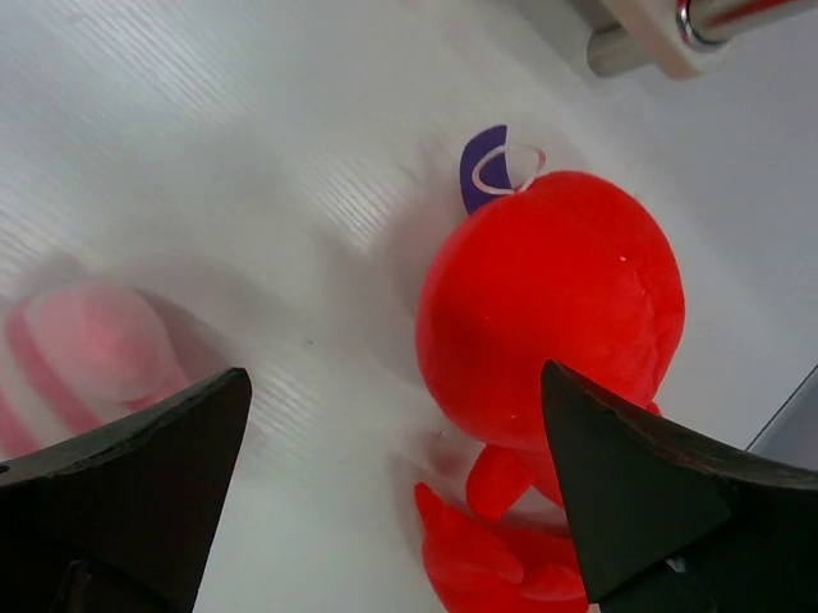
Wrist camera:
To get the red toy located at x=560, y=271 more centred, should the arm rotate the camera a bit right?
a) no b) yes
b
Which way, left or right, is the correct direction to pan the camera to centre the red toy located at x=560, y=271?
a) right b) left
a
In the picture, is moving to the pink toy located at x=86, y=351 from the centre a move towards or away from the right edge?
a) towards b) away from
b
